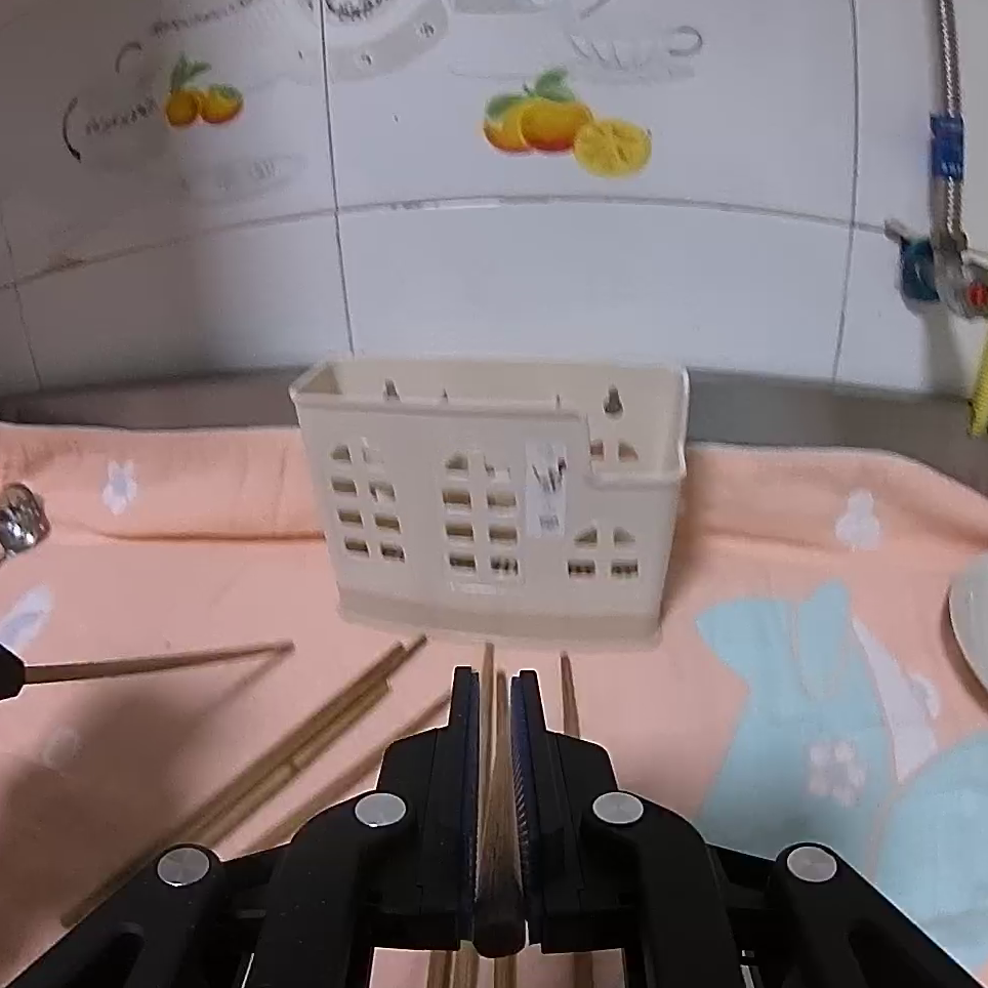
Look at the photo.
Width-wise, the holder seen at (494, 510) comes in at 7.4 inches.
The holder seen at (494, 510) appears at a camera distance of 12.0 inches.
